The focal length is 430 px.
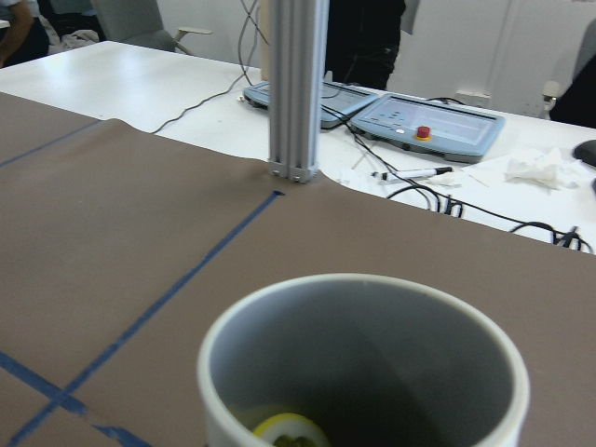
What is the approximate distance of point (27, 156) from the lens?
2.174 ft

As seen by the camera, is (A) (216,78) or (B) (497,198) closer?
(B) (497,198)

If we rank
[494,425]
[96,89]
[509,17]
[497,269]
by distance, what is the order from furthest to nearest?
[509,17], [96,89], [497,269], [494,425]

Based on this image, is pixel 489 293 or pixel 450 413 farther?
pixel 489 293

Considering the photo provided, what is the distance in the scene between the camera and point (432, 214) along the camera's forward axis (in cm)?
54.7

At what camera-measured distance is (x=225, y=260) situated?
474mm

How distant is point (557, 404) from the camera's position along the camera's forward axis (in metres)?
0.339

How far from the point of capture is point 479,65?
216.9cm

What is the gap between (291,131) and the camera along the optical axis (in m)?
0.556

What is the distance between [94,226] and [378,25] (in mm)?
1233

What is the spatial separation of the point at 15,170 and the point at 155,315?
38.8 centimetres

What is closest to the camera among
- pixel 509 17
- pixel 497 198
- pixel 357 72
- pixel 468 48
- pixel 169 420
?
pixel 169 420

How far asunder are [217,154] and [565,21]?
199.4cm

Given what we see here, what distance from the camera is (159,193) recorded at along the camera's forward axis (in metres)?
0.581

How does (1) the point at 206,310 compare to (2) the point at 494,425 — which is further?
(1) the point at 206,310

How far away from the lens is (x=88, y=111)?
1076 millimetres

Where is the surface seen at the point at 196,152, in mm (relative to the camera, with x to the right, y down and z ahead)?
(-163, -110, 680)

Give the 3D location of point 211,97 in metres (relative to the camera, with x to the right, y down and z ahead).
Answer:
(-0.235, -0.336, 1.160)

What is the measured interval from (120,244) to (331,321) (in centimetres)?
40.6

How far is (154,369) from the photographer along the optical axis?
0.360m

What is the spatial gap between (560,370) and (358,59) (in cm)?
125.9

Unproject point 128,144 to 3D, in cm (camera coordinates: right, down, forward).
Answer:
(-27.8, -12.6, 69.9)

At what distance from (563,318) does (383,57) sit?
4.024 ft
